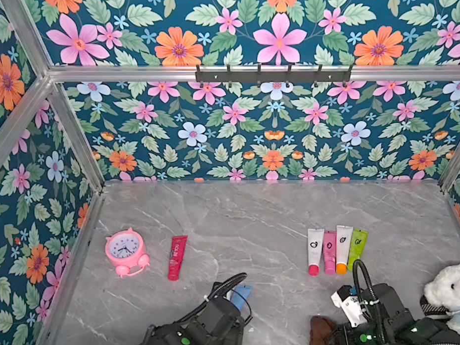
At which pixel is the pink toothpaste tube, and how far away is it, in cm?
(329, 243), 105.0 cm
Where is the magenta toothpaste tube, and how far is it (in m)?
(179, 244), 1.055 m
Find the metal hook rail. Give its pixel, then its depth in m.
(229, 75), 0.934 m
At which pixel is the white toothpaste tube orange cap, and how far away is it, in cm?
(343, 234), 107.3 cm
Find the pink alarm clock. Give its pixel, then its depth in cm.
(126, 249), 102.2 cm
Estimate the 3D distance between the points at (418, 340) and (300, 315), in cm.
35.9
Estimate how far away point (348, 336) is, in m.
0.756
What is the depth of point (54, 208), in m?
1.026
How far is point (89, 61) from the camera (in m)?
0.934
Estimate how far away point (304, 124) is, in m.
1.091
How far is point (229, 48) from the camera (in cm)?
90.8
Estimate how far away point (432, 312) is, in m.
0.931
